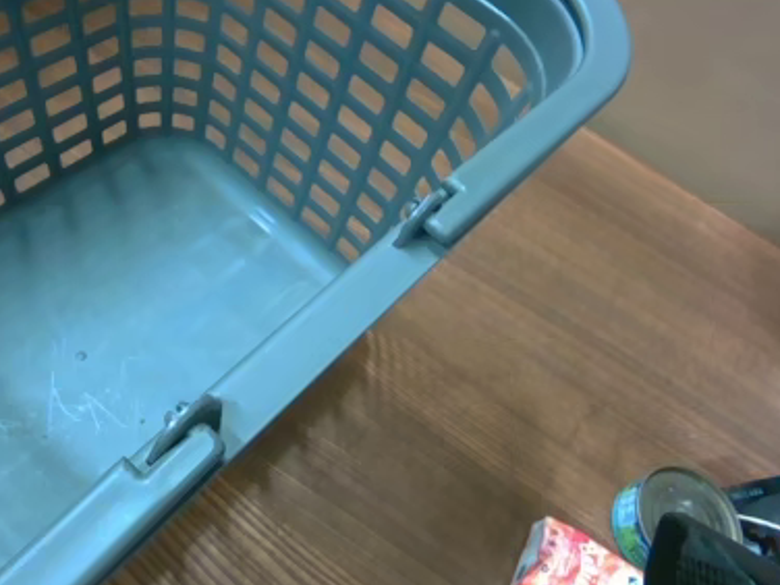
If this photo were flipped upside down, would the red packet seen at (575, 581) appear above the can seen at (673, 490)?
Answer: yes
If the robot's rightward approach in the camera view was meant to end in line with the red packet seen at (575, 581), which error did it make, stopped short or overshot?
Answer: stopped short
A vertical line starts at the photo's centre and slides sideways. To cross the container seen at (65, 175) before reaching a side edge, which way should it slide, right or left?
Answer: left
Suppose the gripper picks items starting from the bottom of the frame and working up. Which of the can seen at (673, 490) or the red packet seen at (575, 581) does it pick first?
Answer: the red packet
